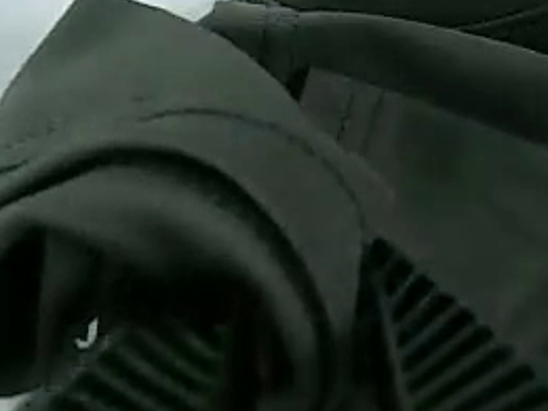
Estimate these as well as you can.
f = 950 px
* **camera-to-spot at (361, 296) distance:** 0.118 m.
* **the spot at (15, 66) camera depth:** 0.244 m.
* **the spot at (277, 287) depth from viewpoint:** 0.114 m.
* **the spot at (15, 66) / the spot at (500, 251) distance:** 0.129 m.
